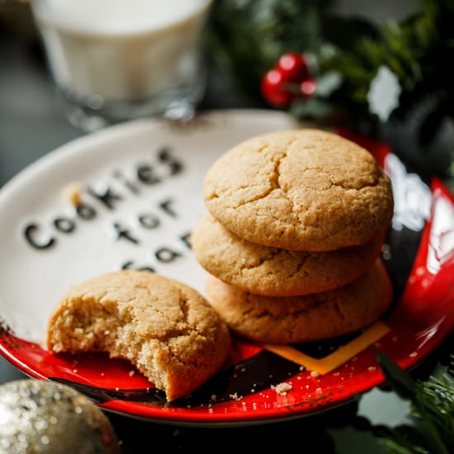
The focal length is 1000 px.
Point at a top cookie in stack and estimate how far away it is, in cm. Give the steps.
Location: (293, 215)
Endpoints: (192, 243), (390, 186)
Apparent size = sqrt((390 - 192)^2 + (243 - 186)^2) = 206 px
True size: about 6.7 cm
Depth = focal length * true size / apparent size = 1000 * 6.7 / 206 = 32.5 cm
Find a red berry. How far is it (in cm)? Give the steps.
Location: (275, 89)
Endpoints: (268, 71), (283, 106)
Apparent size = sqrt((283 - 268)^2 + (106 - 71)^2) = 38 px
True size: about 1.7 cm
Depth = focal length * true size / apparent size = 1000 * 1.7 / 38 = 44.7 cm
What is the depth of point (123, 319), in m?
0.325
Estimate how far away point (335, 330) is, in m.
0.338
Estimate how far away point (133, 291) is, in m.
0.328
